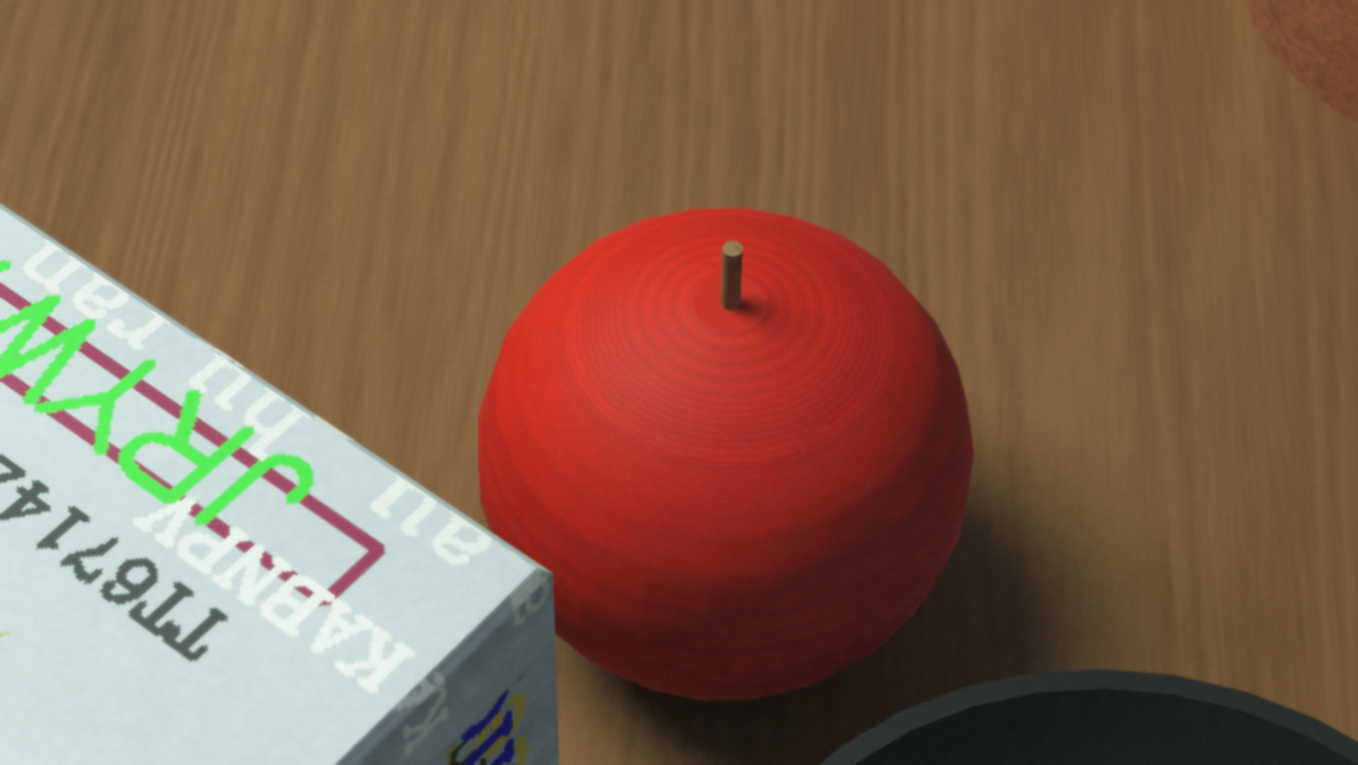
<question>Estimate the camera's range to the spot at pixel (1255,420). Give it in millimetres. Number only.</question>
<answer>436</answer>
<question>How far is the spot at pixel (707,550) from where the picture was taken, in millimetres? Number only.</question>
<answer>361</answer>
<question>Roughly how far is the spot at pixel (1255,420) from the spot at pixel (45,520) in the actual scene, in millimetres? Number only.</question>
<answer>267</answer>
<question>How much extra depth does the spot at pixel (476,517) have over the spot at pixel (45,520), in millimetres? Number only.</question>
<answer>220</answer>
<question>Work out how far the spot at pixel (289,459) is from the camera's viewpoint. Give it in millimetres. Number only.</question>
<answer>206</answer>
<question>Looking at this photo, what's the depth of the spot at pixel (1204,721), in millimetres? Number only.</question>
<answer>373</answer>
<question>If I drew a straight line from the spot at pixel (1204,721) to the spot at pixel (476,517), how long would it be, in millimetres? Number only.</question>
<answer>110</answer>
